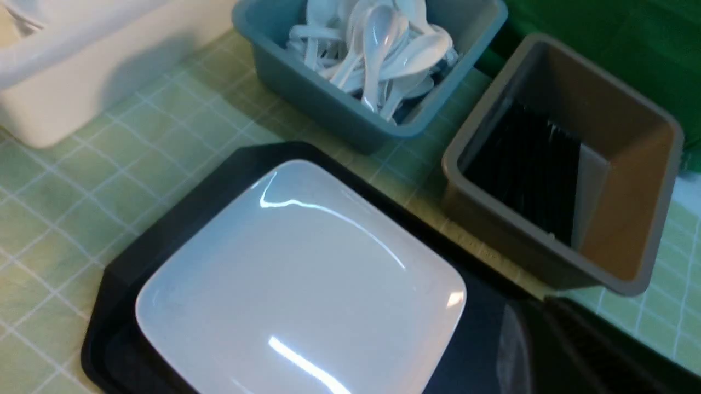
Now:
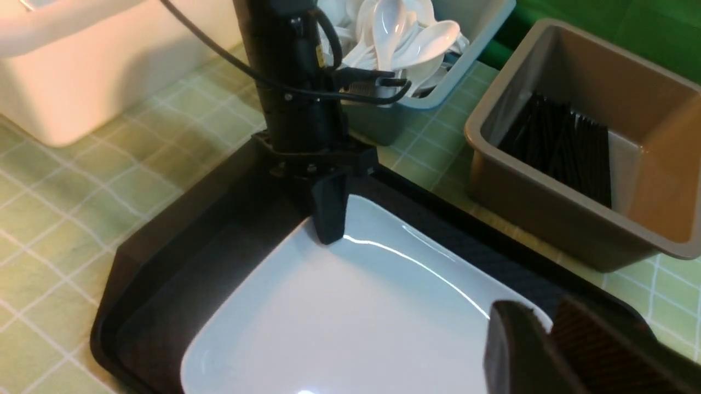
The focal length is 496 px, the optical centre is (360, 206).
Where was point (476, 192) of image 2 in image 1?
[448, 212]
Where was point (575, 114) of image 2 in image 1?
[551, 125]
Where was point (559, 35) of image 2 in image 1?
[547, 50]
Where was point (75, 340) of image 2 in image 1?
[66, 352]
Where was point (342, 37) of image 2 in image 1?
[331, 39]
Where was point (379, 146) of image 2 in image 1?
[359, 157]
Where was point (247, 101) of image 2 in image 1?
[232, 101]
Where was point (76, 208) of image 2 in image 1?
[61, 218]
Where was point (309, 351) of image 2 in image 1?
[283, 369]
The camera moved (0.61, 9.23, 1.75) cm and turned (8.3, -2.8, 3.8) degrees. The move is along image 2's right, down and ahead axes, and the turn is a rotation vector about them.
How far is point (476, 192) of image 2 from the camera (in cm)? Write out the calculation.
Same point in image 1: (448, 212)
Lens distortion: small
With the camera's turn undone = (448, 212) rotated by (-8.3, 2.8, -3.8) degrees = (477, 278)
Parallax in y = 278 - 192 = 86 px
Pixels from centre = 278 - 206 = 72 px
Depth = (focal length * move down - pixels from centre * move ahead) / parallax = (496 * 9.23 - 72 * 1.75) / 86 = (4578.08 - 126) / 86 = 4452.08 / 86 = 51.8 cm
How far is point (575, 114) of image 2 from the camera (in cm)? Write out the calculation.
Same point in image 1: (551, 125)
Lens distortion: small
With the camera's turn undone = (551, 125) rotated by (-8.3, 2.8, -3.8) degrees = (573, 183)
Parallax in y = 183 - 114 = 69 px
Pixels from centre = 183 - 206 = -23 px
Depth = (focal length * move down - pixels from centre * move ahead) / parallax = (496 * 9.23 - (-23) * 1.75) / 69 = (4578.08 - (-40.25)) / 69 = 4618.33 / 69 = 66.9 cm
